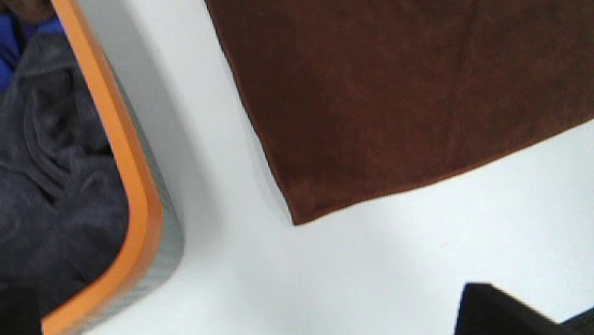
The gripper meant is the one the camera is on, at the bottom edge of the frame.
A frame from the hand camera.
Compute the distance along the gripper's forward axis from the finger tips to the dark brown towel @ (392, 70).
Close to 37.0 cm.
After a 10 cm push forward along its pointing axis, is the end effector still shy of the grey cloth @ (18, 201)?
yep
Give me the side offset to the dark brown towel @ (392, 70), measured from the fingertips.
About 13.2 cm right.
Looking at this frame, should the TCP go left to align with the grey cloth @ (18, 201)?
yep
